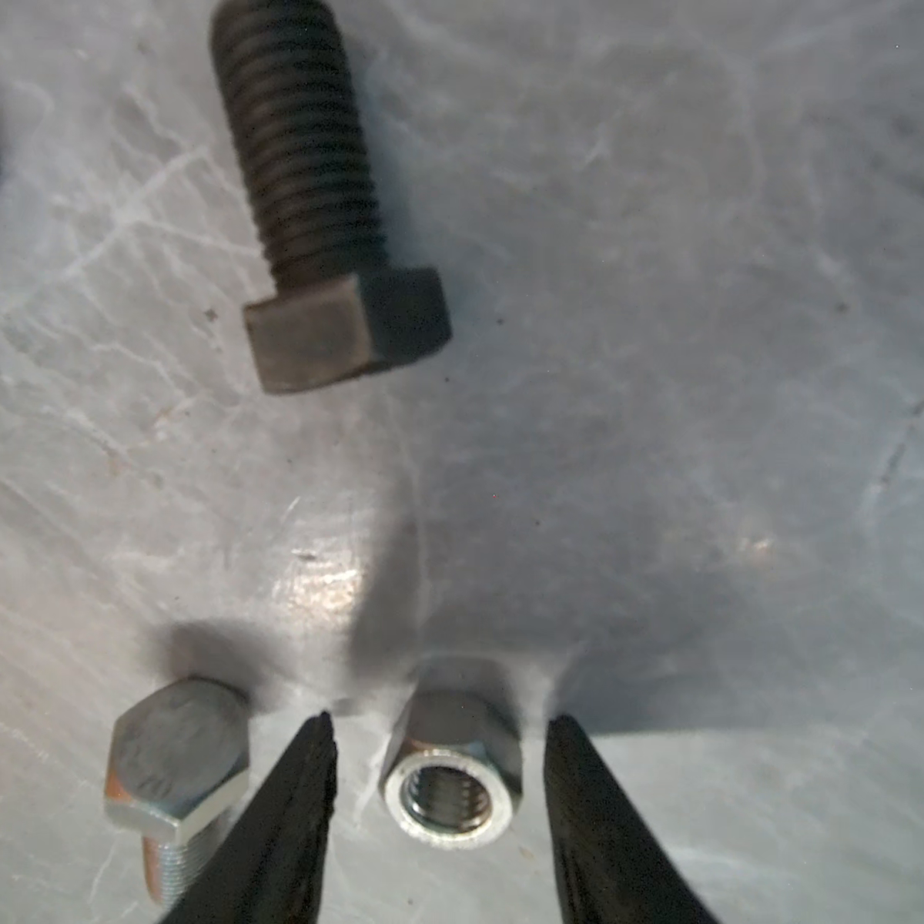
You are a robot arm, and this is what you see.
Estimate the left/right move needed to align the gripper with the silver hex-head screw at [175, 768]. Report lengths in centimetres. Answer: In the left-right direction, the silver hex-head screw at [175, 768] is displaced from the claw by 4.7 centimetres left.
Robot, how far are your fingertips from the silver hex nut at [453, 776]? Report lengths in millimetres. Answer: Straight-line range from the fingertips to the silver hex nut at [453, 776]: 9 millimetres.
